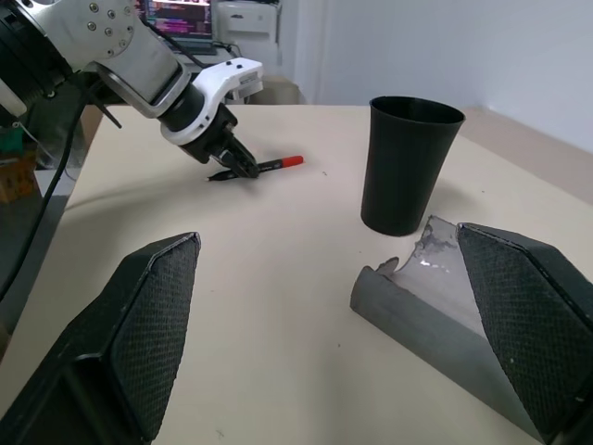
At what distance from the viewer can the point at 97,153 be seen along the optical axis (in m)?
0.463

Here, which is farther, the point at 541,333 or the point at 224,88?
the point at 224,88

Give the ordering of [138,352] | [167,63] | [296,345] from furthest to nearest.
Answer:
[167,63] → [296,345] → [138,352]

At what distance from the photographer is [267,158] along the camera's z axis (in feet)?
1.584

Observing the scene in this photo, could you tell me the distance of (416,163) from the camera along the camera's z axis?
12.33 inches

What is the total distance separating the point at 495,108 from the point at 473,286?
2.707 ft

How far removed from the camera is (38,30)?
0.785 feet

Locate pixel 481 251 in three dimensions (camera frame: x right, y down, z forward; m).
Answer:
(0.047, 0.007, 0.090)

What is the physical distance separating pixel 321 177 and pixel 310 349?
9.99 inches

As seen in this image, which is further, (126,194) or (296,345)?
(126,194)

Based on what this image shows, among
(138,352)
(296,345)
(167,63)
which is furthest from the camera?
(167,63)

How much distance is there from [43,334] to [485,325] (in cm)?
25.5

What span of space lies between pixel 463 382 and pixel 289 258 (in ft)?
0.510

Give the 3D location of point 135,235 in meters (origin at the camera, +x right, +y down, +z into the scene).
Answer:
(-0.138, 0.012, 0.325)

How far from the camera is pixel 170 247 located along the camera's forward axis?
8.3cm

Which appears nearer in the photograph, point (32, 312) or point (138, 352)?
point (138, 352)

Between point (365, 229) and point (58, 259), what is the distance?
0.882 ft

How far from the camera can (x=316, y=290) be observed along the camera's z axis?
0.281 metres

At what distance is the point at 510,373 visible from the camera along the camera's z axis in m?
0.077

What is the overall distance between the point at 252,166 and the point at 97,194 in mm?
164

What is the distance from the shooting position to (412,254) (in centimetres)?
32.1

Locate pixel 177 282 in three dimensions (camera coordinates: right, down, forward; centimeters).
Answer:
(-2.6, 1.4, 8.4)

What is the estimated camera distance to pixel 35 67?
0.246 metres
